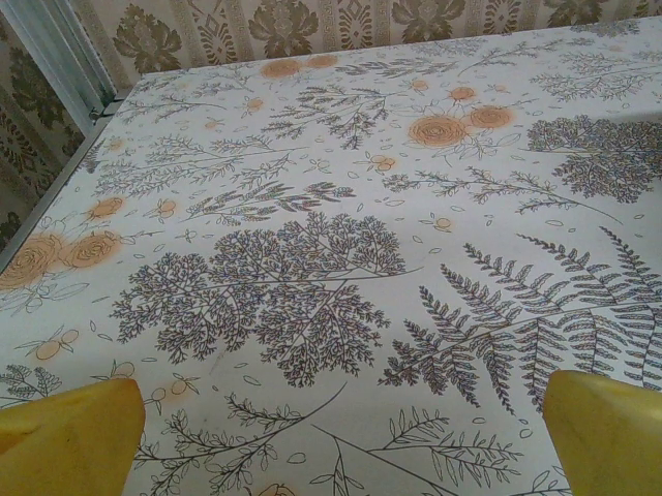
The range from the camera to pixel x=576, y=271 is 19.6 cm.
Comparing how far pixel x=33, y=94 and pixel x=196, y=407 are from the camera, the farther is pixel x=33, y=94.
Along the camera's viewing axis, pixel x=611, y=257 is 19.9 cm out.
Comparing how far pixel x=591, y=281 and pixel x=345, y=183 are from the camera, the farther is pixel x=345, y=183.
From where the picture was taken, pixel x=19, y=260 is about 24.7 cm away.
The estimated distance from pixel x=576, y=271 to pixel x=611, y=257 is 2.1 cm.
